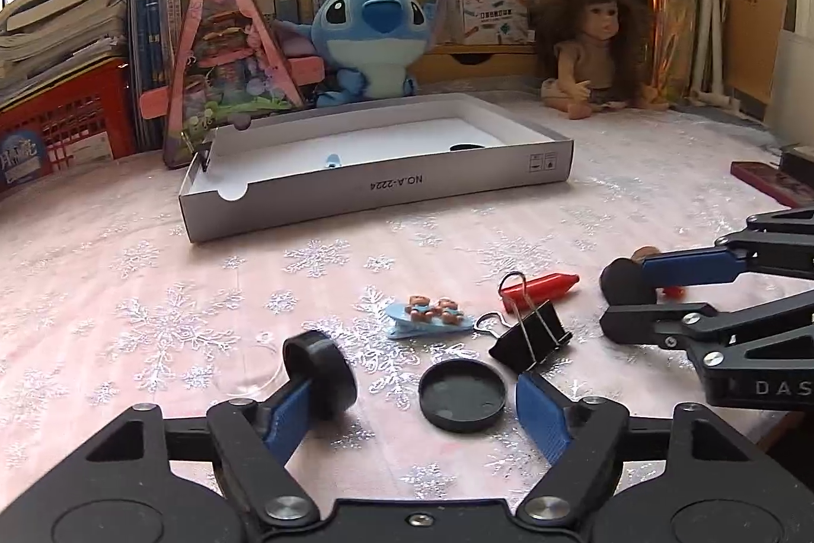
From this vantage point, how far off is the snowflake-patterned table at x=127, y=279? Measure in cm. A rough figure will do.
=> 24 cm
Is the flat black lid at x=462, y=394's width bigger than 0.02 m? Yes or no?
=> yes
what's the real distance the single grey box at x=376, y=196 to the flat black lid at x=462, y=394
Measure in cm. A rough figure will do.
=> 17 cm
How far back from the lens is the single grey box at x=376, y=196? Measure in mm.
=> 299 mm
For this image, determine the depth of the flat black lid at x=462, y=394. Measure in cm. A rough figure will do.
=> 16 cm
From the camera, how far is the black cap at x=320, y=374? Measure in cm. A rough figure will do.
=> 14 cm
